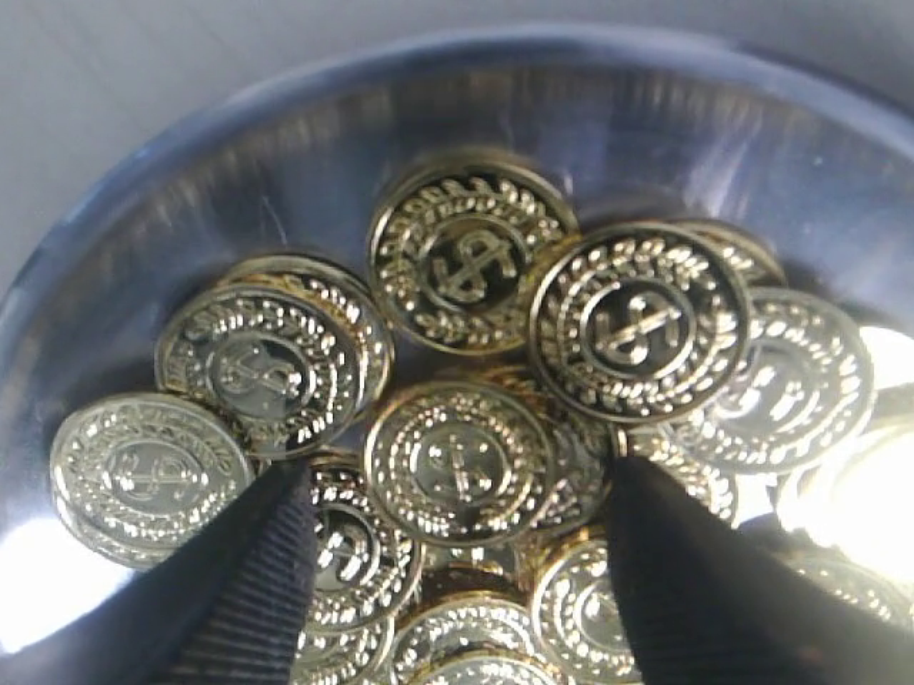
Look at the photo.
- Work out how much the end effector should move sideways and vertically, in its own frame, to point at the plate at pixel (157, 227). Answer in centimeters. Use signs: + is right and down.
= (-4.7, -4.8)
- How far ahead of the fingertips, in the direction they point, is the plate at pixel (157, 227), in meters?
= 0.007
